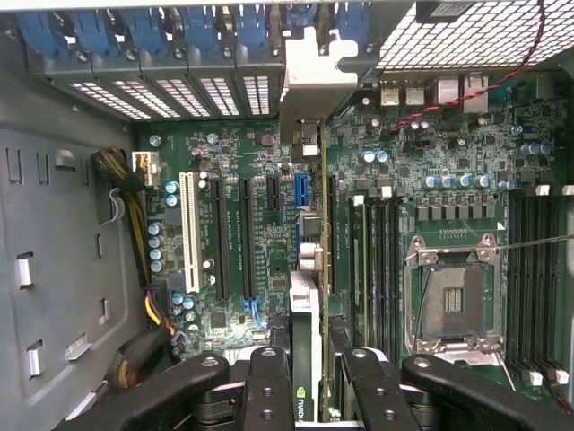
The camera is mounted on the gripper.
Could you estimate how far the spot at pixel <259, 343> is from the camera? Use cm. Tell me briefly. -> Somewhere near 26.9 cm.
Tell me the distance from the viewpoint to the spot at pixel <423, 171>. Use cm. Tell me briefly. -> About 26.5 cm from the camera.
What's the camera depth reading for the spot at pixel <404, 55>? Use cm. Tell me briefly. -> That's 20.1 cm.
